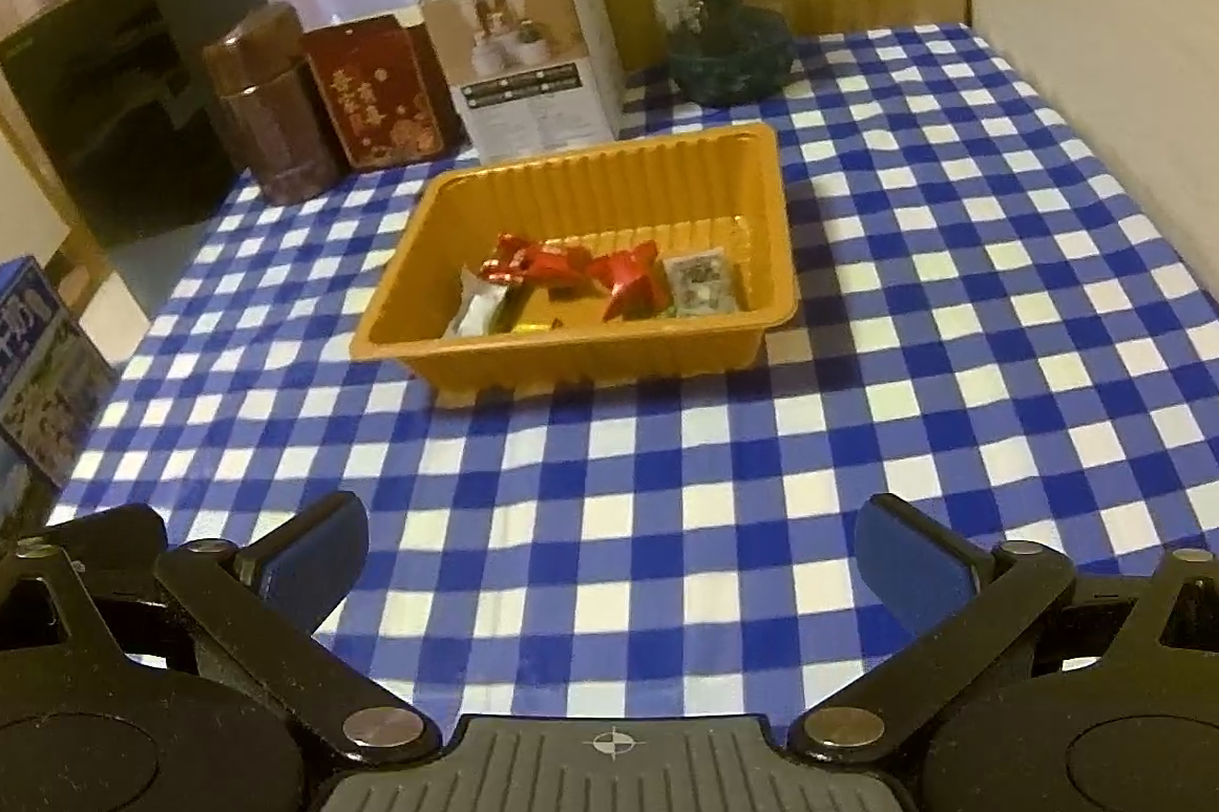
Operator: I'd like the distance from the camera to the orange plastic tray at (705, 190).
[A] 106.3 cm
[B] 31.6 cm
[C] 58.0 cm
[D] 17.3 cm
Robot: C
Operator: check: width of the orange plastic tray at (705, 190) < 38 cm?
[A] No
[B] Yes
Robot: B
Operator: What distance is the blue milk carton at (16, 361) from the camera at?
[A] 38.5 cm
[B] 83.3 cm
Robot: B
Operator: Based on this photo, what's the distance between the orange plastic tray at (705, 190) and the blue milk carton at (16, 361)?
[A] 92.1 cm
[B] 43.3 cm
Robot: A
